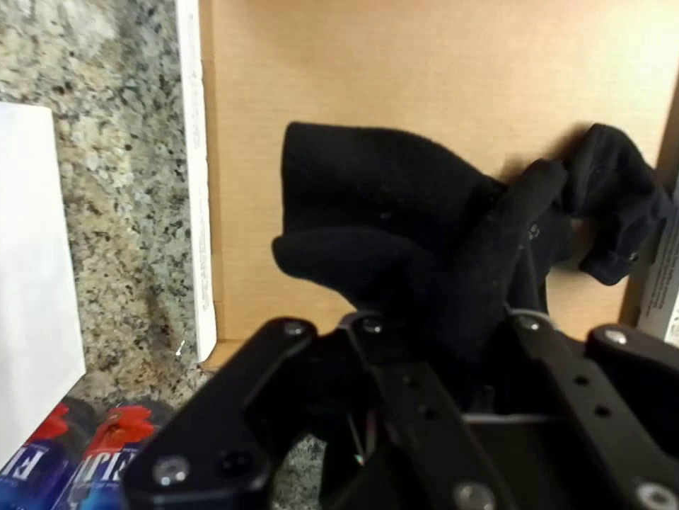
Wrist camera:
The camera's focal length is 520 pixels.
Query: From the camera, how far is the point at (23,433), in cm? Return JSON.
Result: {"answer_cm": 38}
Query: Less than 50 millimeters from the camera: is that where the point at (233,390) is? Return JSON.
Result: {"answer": false}
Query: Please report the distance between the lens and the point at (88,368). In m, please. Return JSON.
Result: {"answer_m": 0.47}
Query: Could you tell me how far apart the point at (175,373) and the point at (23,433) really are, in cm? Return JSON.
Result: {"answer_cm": 13}
